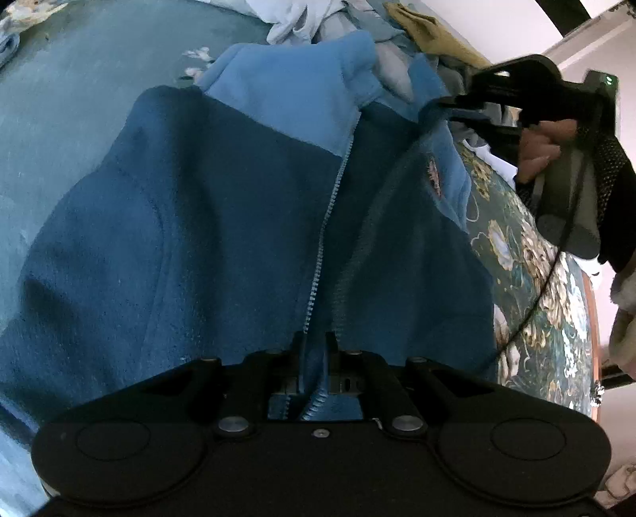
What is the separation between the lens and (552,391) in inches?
15.45

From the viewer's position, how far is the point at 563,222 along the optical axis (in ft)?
0.42

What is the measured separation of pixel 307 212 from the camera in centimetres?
22.3

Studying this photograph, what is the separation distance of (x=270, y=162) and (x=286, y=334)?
131mm

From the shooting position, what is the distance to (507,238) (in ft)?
1.44

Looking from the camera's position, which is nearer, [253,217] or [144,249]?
[144,249]

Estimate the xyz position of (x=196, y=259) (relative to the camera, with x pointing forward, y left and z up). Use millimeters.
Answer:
(167, 75, 4)

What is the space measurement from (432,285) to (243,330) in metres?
0.17

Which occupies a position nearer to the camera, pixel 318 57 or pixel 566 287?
pixel 318 57

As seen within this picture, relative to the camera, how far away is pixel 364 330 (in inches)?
8.29

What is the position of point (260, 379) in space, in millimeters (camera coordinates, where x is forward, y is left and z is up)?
(81, 18, -33)

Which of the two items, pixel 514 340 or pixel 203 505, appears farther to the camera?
pixel 514 340

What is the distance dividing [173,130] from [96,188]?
6.8 centimetres

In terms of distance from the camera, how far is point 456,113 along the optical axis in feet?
0.83

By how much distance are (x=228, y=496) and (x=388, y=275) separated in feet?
0.71

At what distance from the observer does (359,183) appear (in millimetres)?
260

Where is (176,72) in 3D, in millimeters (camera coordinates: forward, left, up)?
(233, 152, 202)

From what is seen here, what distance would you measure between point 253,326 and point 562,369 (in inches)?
24.88

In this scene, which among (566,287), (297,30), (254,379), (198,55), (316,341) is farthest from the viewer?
(566,287)

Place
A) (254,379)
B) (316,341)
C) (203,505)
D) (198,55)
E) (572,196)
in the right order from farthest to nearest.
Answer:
(198,55) → (316,341) → (572,196) → (254,379) → (203,505)

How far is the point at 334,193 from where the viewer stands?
0.793ft

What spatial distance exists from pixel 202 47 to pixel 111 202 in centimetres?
24.6

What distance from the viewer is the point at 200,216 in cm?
17.6
